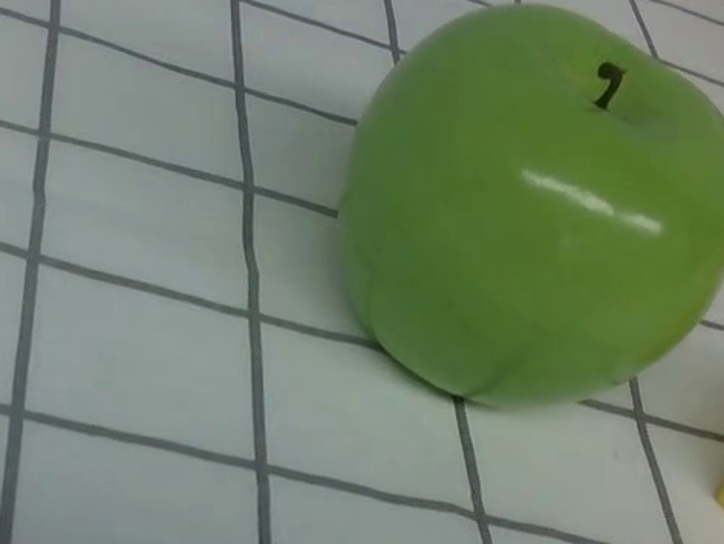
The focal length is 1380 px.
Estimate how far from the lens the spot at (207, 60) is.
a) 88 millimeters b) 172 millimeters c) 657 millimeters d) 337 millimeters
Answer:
d)
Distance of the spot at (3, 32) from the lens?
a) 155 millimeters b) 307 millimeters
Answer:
b)
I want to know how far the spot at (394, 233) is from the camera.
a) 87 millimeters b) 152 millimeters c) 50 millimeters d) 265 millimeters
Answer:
d)
